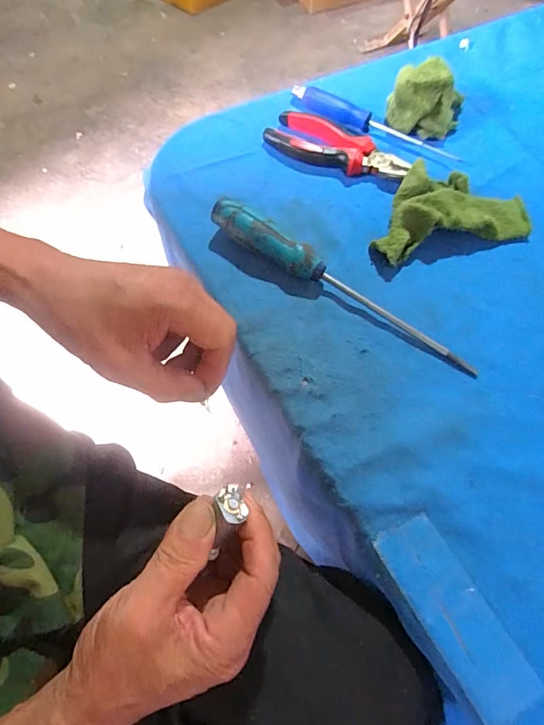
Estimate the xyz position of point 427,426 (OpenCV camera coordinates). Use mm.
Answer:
(114, 47, 323)

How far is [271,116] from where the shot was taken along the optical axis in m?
0.464

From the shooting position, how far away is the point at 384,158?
1.411 ft

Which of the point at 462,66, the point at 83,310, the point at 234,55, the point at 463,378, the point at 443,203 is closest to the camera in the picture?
the point at 83,310

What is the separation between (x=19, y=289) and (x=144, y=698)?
23.1 centimetres

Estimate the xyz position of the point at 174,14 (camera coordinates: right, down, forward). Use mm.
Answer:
(-368, -1311, 1663)

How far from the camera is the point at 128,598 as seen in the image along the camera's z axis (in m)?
0.220

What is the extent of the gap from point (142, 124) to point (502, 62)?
1173 millimetres

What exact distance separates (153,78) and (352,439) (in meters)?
1.628

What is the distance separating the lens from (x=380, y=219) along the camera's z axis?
0.411 m

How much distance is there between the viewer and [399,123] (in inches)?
18.18

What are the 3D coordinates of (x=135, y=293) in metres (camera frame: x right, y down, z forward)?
(-0.080, -0.040, 0.260)

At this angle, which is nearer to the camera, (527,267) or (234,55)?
(527,267)

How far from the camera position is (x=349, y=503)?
0.977 feet

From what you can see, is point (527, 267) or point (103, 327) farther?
point (527, 267)

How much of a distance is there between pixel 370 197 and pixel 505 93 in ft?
0.791

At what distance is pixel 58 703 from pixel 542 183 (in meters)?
0.561

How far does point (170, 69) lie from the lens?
152.5cm

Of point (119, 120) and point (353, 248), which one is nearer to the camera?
point (353, 248)

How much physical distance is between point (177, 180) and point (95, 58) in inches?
62.46

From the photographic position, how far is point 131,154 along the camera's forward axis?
4.380ft

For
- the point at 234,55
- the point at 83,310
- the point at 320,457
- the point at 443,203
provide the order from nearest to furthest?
the point at 83,310, the point at 320,457, the point at 443,203, the point at 234,55

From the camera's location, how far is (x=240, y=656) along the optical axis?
0.229 metres
